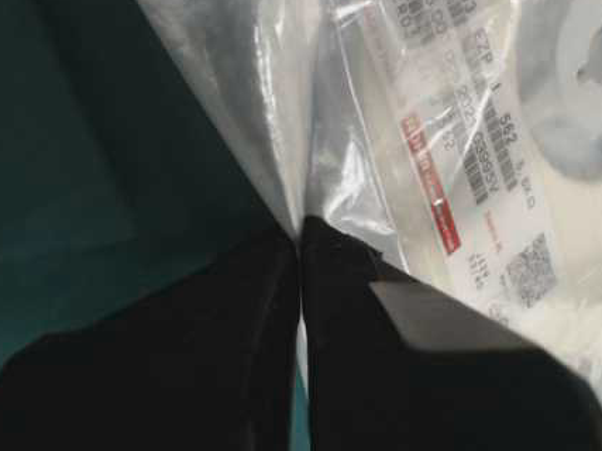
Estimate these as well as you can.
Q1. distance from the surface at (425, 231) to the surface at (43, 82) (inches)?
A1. 3.3in

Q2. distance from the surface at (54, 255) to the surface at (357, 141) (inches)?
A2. 2.5in

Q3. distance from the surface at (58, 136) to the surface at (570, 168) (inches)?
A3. 4.6in

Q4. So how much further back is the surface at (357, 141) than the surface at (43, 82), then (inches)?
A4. 1.6in

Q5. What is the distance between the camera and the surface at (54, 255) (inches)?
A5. 5.5in

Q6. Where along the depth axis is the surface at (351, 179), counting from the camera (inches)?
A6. 6.9in

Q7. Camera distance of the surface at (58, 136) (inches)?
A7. 5.4in

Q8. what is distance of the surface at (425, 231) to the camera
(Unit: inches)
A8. 7.2in

